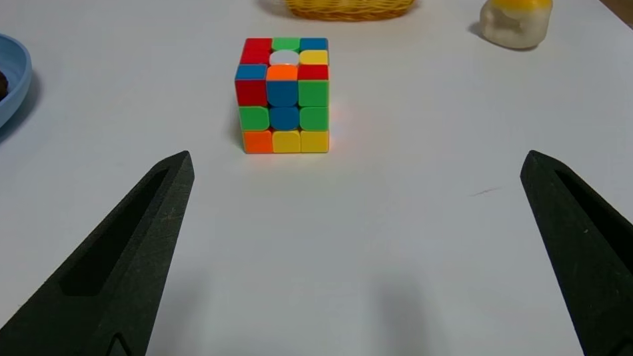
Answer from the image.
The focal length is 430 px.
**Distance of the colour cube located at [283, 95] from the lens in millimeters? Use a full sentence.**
The photo places the colour cube located at [283, 95] at a depth of 261 mm.

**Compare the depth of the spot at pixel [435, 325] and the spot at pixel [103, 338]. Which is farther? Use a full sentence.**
Given the spot at pixel [435, 325] and the spot at pixel [103, 338], the farther one from the lens is the spot at pixel [435, 325].

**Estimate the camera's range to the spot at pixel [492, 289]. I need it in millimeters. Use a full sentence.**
The camera sees the spot at pixel [492, 289] at a depth of 215 mm.

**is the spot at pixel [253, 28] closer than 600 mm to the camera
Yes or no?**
Yes

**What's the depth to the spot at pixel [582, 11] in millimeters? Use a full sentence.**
The distance from the camera to the spot at pixel [582, 11] comes out to 473 mm.

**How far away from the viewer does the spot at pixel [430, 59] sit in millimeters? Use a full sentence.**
The spot at pixel [430, 59] lies at roughly 391 mm from the camera.

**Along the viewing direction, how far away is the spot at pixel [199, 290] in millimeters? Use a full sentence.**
From the viewpoint of this photo, the spot at pixel [199, 290] is 215 mm away.

